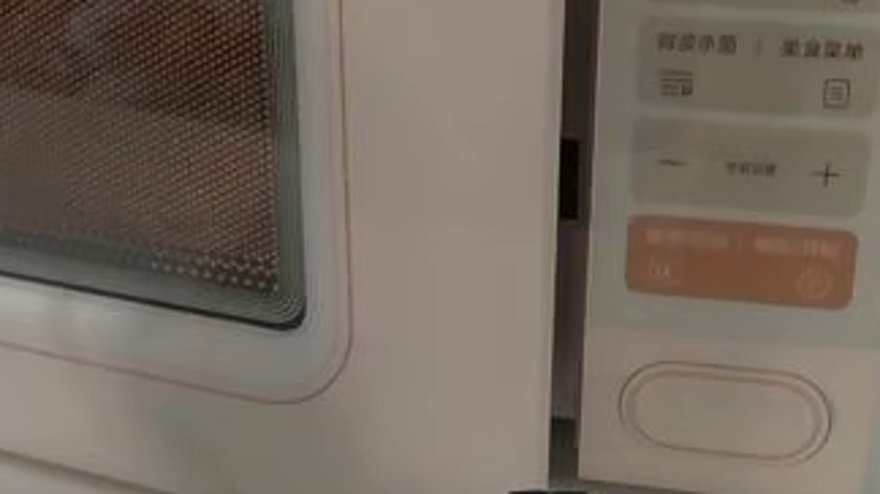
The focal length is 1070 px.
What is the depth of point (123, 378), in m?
0.29
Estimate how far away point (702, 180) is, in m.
0.27
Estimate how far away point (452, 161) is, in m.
0.23
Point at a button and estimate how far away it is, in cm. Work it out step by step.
Location: (726, 413)
Endpoints: (619, 401), (833, 422)
Size in pixels = √((833 − 619)² + (422 − 401)²) = 215 px
Real size ≈ 5.8 cm
Distance from the camera = focal length × real size / size in pixels = 1070 × 5.8 / 215 = 28.9 cm
